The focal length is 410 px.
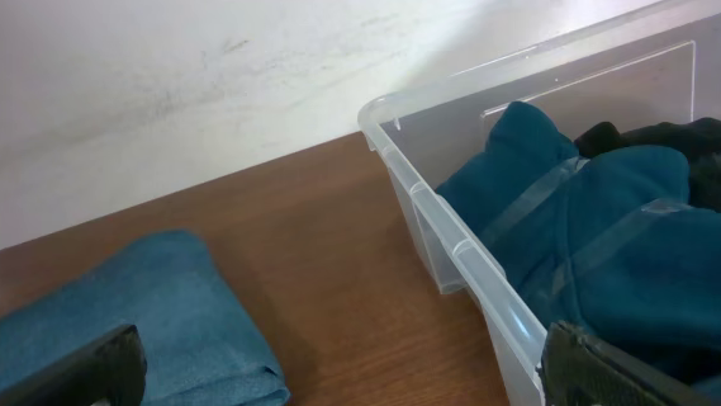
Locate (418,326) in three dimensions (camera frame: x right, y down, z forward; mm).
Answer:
(42, 89, 299)

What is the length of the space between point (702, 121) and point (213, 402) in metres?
0.413

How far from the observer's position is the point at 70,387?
0.069 meters

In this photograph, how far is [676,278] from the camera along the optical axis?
19.4 cm

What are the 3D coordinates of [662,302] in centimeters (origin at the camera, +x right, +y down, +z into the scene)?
(13.8, 4.6, 19.2)

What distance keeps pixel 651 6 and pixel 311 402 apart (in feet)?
1.253

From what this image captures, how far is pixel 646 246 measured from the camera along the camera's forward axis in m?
0.209

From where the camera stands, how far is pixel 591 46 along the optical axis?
0.316 metres

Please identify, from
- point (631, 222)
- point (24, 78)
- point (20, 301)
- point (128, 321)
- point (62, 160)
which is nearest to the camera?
point (631, 222)

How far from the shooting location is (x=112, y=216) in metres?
0.604

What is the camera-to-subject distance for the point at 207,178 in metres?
0.620

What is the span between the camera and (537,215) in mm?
256

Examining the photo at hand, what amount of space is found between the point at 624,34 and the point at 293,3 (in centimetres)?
38.0

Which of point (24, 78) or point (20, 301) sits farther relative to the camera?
point (24, 78)

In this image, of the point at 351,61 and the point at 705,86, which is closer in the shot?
the point at 705,86

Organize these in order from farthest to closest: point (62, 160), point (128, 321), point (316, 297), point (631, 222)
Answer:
point (62, 160)
point (316, 297)
point (128, 321)
point (631, 222)

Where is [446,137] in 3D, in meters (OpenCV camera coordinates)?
(0.069, -0.052, 0.331)

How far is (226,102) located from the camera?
0.571 meters

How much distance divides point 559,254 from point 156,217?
51.6 centimetres

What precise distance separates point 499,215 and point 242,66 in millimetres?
423

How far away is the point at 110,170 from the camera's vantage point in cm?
58.5

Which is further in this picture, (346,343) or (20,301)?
(20,301)

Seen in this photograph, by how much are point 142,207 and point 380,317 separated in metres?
0.456
